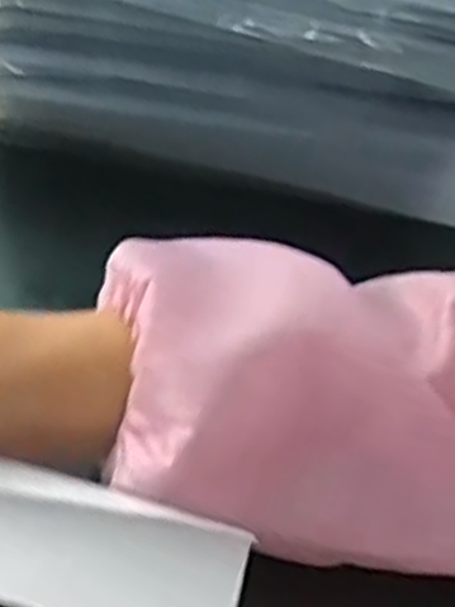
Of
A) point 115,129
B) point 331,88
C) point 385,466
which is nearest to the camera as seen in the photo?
point 385,466

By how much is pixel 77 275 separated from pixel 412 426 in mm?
261

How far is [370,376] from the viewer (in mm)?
293

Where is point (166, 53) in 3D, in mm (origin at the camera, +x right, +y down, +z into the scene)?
(-24, -100, 387)

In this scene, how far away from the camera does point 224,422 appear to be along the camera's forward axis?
0.913 feet

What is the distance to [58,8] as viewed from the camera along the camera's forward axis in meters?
0.380

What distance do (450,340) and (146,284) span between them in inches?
3.91

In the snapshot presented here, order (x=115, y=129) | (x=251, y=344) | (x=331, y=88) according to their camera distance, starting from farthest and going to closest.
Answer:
(x=115, y=129)
(x=331, y=88)
(x=251, y=344)

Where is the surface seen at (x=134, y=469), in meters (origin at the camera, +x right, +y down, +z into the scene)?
(-0.027, 0.048, 0.284)

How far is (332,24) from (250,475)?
17.0cm

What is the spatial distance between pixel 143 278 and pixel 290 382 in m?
0.053

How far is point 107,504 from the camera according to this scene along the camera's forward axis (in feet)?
0.900

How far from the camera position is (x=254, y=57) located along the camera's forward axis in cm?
37.9

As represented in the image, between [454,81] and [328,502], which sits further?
[454,81]

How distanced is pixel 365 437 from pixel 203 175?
0.640ft

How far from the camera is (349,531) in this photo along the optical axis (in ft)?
1.014

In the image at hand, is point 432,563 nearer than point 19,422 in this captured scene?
No

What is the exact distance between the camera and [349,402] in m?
0.293

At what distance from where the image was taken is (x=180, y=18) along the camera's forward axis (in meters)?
0.371

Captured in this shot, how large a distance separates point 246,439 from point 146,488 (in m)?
0.032

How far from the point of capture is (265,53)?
37.5 cm

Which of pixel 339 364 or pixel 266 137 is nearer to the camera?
pixel 339 364

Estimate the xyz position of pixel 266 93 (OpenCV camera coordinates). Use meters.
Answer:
(0.016, -0.086, 0.393)
